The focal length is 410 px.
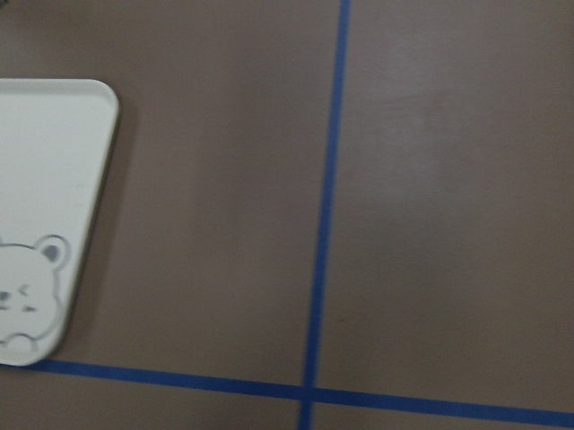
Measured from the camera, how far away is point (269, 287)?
13.37 inches

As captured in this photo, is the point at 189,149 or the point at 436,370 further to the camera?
the point at 189,149

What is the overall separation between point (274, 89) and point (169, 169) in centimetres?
12.4

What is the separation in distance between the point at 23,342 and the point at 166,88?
25.5cm

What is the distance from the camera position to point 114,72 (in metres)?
0.409

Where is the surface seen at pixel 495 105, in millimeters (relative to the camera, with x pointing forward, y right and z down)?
(376, 188, -99)

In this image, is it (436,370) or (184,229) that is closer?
(436,370)

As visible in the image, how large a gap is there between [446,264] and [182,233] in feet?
0.727

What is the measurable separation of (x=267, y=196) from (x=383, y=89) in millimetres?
149

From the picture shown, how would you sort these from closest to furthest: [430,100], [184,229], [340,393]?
[340,393] < [184,229] < [430,100]

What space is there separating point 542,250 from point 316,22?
294mm

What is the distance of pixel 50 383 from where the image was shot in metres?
0.327

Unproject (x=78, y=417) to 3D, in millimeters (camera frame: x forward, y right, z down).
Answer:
(319, -162, 157)

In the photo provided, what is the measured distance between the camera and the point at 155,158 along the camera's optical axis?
379mm

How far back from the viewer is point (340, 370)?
31.9cm

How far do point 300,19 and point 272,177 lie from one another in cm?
17.2

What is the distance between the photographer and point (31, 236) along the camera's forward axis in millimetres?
361

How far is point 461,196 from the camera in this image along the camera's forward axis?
35.3cm

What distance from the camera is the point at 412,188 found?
35.7cm

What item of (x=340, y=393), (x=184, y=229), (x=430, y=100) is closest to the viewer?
(x=340, y=393)

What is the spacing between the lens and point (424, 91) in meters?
0.383

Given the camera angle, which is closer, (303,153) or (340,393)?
(340,393)

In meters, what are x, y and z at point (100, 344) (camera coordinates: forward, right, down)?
(0.334, -0.152, 0.106)
